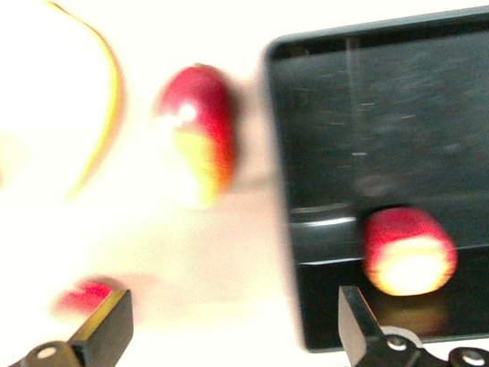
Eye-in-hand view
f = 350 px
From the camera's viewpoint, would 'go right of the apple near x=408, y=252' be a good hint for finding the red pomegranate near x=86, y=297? No
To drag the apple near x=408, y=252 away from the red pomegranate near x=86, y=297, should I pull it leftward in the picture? No
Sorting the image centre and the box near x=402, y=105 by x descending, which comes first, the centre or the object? The object
